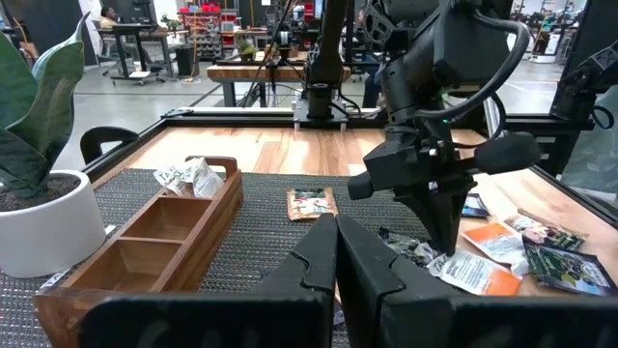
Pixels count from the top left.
Operator: Which side border of the image, right or left, has less space between it and the white pot at column 52, row 232?
Robot: left
Operator: Is the right half of the image free of the part of the wooden tray at column 155, row 256?
Robot: yes
